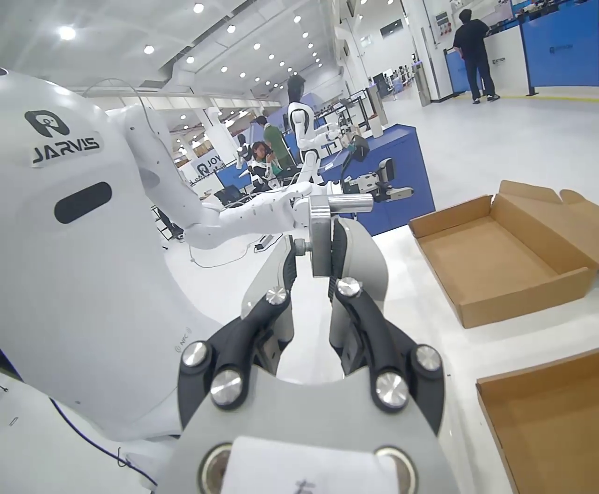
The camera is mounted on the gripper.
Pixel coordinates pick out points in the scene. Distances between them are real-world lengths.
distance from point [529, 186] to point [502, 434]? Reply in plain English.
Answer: A straight line from point [529, 186] to point [502, 434] would be 61.9 centimeters long.
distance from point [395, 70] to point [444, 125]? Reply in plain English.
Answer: A straight line from point [395, 70] to point [444, 125] would be 343.5 centimeters long.
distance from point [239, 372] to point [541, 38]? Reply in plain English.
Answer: A straight line from point [239, 372] to point [541, 38] would be 517.2 centimeters long.
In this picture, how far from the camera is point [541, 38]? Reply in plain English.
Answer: The distance from the camera to point [541, 38] is 280.3 centimeters.
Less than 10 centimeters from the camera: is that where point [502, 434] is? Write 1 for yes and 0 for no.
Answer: 0
